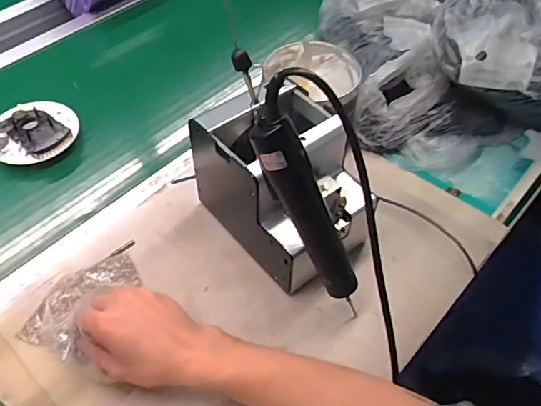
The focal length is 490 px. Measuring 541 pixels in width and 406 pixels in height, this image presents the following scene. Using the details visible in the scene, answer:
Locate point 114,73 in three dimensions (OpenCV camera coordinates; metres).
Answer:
(-0.268, -0.222, 0.824)

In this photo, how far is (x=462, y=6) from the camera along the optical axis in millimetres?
652

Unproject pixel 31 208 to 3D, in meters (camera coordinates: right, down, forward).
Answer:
(-0.320, 0.007, 0.635)

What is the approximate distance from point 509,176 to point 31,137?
2.162ft

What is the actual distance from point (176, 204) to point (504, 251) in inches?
22.02

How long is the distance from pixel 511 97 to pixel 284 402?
0.49 metres

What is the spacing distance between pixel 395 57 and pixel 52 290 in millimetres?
533

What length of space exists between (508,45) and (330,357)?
438 millimetres

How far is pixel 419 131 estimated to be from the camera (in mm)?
674

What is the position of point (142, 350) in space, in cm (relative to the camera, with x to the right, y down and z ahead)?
(-11.2, 12.9, 41.9)

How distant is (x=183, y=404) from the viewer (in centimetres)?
47.1

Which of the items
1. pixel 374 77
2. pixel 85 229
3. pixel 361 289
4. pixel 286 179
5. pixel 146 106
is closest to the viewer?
pixel 286 179

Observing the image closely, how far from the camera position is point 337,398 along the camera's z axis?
42.5 cm

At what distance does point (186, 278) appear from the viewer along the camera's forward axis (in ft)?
1.83

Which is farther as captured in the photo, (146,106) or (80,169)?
(146,106)

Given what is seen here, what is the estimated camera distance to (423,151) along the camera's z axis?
68.1 centimetres

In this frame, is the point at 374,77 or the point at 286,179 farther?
the point at 374,77

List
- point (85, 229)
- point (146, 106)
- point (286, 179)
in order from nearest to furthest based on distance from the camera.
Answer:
point (286, 179)
point (85, 229)
point (146, 106)

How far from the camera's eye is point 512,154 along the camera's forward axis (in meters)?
0.71

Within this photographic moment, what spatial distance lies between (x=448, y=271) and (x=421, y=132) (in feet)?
0.66

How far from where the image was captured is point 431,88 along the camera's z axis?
26.55 inches

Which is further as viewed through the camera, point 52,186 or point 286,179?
point 52,186

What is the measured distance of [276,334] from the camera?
0.51 m
